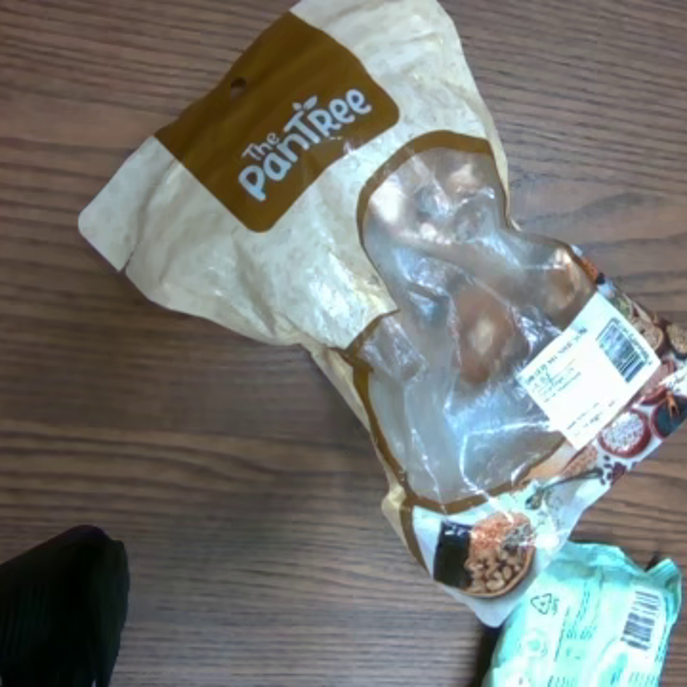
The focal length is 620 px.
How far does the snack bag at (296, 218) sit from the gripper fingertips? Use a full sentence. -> The gap between the jaw tips and the snack bag at (296, 218) is about 13.3 cm.
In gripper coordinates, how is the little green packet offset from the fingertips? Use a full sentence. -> To touch the little green packet, the robot must shift its gripper 7.5 cm right, 14.4 cm down and 11.1 cm forward.
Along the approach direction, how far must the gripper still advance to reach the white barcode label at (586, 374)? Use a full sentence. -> Counting only the direction the gripper points, the white barcode label at (586, 374) is ahead of the jaw tips by 13.3 cm.
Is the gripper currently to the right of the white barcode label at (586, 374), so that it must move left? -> No.
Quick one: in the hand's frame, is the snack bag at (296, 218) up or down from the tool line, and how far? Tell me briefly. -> Move 2.1 cm up.
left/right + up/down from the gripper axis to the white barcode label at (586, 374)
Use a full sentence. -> It's 6.5 cm right and 4.0 cm down in the gripper's frame.
